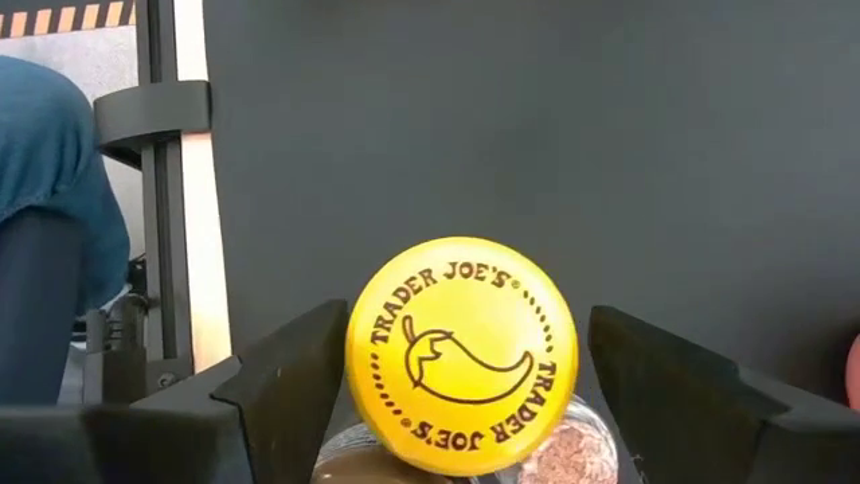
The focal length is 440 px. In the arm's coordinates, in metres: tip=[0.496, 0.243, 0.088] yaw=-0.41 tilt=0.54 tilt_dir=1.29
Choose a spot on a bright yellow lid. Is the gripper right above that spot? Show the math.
Bright yellow lid: pixel (464, 356)
Going straight down, the gripper lands at: (473, 317)
Offset right in the image: about -0.002 m
Offset up in the image: about -0.008 m
Image right, in the arm's axes = (cos(yaw), sin(yaw)) = (cos(-0.41), sin(-0.41)) = (0.917, -0.399)
Image up, in the arm's axes = (-sin(yaw), cos(yaw)) = (0.399, 0.917)
Move = offset right * image right + offset up * image up = -0.002 * (0.917, -0.399) + (-0.008) * (0.399, 0.917) = (-0.005, -0.007) m
Goal = tip + move = (0.496, 0.243) + (-0.005, -0.007) = (0.491, 0.236) m
Length of the move = sqrt((-0.005)^2 + (-0.007)^2) = 0.009 m
Lined up (within 0.02 m)? 0.009 < 0.02, so yes
